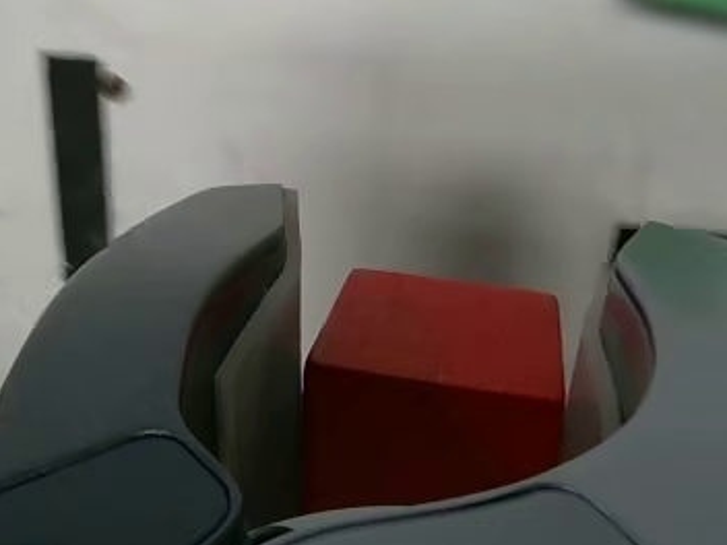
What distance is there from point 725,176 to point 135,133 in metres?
0.188

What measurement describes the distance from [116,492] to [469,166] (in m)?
0.210

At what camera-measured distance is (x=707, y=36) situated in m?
0.246

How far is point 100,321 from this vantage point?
0.290 ft

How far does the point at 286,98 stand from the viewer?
0.257m

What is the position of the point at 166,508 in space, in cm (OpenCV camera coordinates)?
(-1.7, 2.0, 6.8)

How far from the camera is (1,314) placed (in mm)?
294

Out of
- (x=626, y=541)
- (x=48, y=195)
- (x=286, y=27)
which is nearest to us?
(x=626, y=541)

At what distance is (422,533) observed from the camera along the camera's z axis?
6.4 centimetres

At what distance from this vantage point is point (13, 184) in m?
0.272

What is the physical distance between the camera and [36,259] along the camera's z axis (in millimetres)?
284

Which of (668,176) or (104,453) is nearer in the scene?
(104,453)

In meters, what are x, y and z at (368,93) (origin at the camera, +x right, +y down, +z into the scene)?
(0.001, -0.056, 0.256)

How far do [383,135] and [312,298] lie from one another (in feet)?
0.208

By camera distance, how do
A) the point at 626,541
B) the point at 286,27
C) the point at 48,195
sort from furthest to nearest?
1. the point at 48,195
2. the point at 286,27
3. the point at 626,541

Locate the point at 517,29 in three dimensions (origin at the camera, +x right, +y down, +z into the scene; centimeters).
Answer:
(4.5, -7.2, 24.6)

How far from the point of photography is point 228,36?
24.9 centimetres

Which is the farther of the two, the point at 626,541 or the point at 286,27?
the point at 286,27

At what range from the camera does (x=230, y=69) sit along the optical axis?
254 millimetres

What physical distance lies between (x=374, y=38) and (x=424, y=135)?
0.034 m

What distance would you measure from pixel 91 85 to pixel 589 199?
0.165m

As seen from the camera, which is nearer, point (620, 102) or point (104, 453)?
point (104, 453)

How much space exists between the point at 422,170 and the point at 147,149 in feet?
0.299
